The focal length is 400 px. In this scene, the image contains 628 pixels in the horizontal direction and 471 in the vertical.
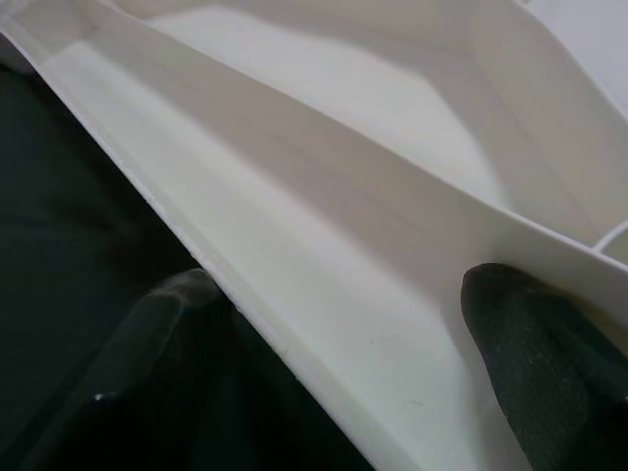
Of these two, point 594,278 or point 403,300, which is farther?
point 403,300

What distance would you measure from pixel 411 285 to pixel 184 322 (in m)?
0.06

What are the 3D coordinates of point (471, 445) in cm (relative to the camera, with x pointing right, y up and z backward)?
(3.2, -4.4, -8.2)

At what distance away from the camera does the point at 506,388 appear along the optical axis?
0.08 meters

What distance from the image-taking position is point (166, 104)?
17.3 centimetres

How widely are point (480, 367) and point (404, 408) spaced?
0.071 feet

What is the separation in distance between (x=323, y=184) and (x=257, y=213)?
0.02m

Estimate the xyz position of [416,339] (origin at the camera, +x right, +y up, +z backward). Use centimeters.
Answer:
(2.5, -2.6, -10.1)

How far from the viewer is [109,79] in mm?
188

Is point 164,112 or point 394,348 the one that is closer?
point 394,348

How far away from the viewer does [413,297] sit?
108 mm

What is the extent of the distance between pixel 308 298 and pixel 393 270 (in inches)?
1.01

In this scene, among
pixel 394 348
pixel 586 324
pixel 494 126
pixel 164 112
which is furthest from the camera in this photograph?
pixel 164 112

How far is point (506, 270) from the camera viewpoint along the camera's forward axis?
3.33 inches

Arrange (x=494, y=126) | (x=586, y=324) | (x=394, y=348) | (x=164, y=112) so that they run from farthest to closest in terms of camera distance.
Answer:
(x=164, y=112) > (x=494, y=126) > (x=394, y=348) > (x=586, y=324)

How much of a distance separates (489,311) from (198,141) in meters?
0.12

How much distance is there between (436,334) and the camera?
0.10 metres

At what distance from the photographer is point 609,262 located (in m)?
0.07

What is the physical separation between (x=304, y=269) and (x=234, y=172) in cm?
5.1

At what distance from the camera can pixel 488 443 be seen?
0.272ft

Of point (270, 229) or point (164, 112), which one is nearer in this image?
point (270, 229)

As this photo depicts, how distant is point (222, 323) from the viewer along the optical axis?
0.09 metres

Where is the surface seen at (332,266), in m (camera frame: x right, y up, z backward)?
(0.005, -0.009, -0.119)
